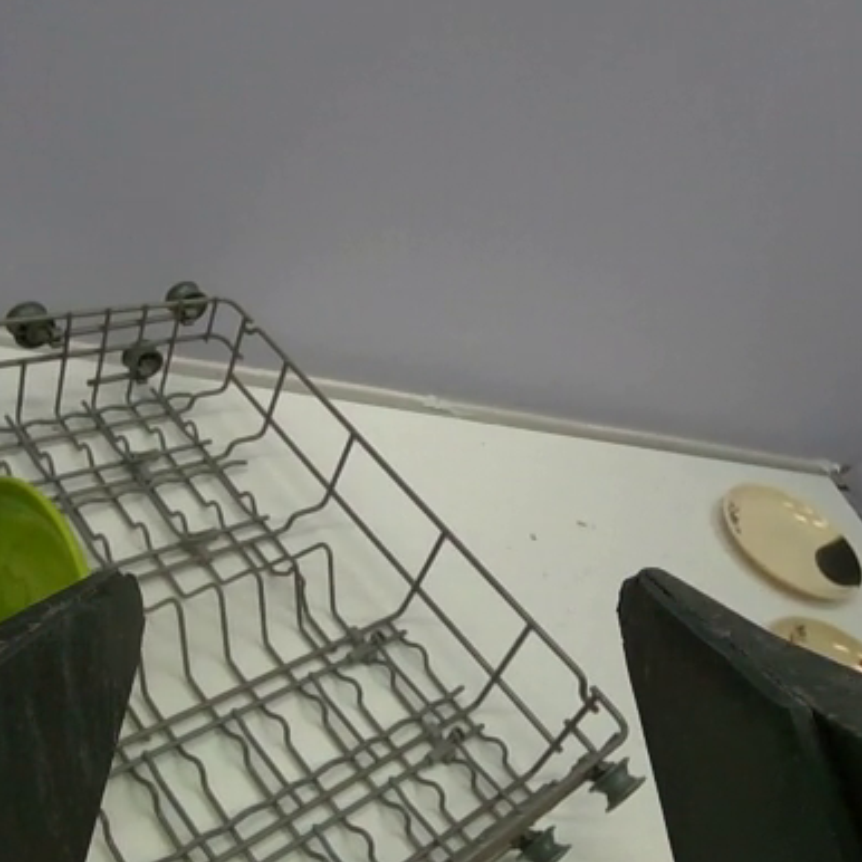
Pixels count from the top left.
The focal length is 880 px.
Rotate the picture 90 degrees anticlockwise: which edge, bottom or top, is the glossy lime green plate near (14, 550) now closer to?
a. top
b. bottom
b. bottom
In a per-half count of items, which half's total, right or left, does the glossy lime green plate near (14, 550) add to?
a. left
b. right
a. left
